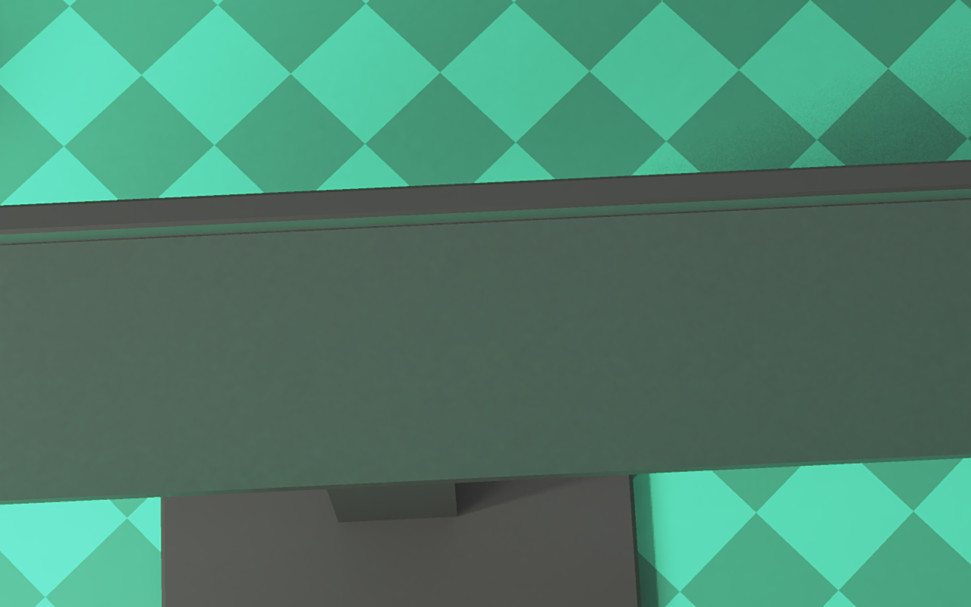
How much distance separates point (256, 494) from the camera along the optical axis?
1.095 meters

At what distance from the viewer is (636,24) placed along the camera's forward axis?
3.828ft

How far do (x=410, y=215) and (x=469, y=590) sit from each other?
495mm

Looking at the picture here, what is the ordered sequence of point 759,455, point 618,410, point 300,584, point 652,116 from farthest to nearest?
point 652,116 > point 300,584 > point 759,455 > point 618,410

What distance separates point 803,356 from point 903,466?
1.129 ft

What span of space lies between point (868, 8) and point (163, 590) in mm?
445

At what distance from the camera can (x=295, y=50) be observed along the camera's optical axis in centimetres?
116.4

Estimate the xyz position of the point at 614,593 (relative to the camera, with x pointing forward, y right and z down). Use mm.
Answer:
(1082, 59, 133)

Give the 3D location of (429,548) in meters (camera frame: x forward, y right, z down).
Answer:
(1.088, -0.026, 0.113)

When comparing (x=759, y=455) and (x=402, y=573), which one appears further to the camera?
(x=402, y=573)

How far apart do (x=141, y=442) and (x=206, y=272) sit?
0.220m

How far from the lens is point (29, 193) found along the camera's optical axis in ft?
3.755

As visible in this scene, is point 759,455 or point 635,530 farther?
point 635,530

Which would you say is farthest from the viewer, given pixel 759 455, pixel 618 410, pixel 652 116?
pixel 652 116

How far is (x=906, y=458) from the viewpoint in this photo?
96.1cm

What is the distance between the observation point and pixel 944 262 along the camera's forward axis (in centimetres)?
67.8

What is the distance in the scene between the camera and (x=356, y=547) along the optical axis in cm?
108.8

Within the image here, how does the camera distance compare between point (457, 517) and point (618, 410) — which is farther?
point (457, 517)

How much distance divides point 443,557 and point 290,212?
1.629 feet

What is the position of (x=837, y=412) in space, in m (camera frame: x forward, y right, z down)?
(0.867, 0.129, 0.040)

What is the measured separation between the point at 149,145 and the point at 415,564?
0.246 metres

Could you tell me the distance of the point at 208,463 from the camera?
900 millimetres

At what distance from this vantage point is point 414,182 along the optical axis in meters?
1.145
